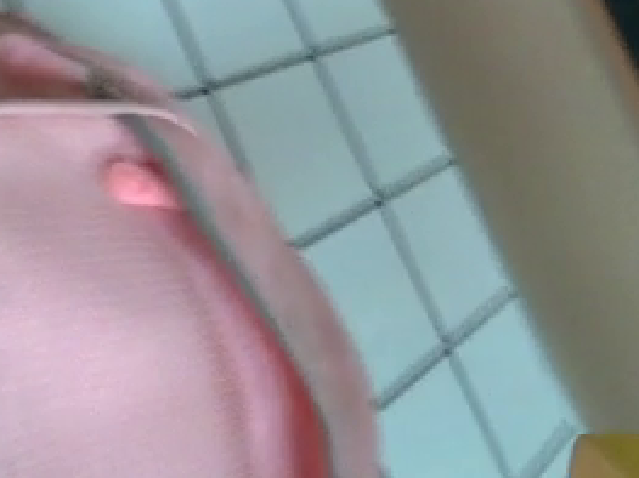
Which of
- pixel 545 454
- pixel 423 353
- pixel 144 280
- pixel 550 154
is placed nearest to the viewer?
pixel 144 280

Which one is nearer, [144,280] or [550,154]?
[144,280]

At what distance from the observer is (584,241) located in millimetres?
729

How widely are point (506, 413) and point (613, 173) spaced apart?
7.54 inches

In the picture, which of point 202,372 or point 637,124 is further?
point 637,124

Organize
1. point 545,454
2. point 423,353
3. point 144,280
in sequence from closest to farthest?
point 144,280 → point 423,353 → point 545,454

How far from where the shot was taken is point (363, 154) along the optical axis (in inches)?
23.85

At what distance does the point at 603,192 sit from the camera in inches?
27.92

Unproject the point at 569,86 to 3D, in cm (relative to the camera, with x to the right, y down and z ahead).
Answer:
(17.9, -11.1, 69.5)

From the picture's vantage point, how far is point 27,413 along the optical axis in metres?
0.251

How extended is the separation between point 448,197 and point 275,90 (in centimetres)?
16.2

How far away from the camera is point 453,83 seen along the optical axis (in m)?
0.709

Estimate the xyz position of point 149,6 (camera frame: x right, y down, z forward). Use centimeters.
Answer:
(-9.2, -12.6, 50.6)

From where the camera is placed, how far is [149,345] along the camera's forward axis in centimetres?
28.9

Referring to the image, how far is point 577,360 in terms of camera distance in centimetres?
72.5

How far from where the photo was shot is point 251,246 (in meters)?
0.326

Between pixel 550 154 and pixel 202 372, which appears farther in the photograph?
pixel 550 154

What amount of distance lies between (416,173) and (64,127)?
0.382 m

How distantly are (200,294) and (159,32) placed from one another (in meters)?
0.239

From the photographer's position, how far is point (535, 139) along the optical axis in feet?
2.365

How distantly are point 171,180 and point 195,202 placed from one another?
0.011 meters

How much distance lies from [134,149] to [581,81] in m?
0.462

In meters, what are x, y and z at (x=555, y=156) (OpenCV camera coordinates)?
(0.172, -0.062, 0.718)
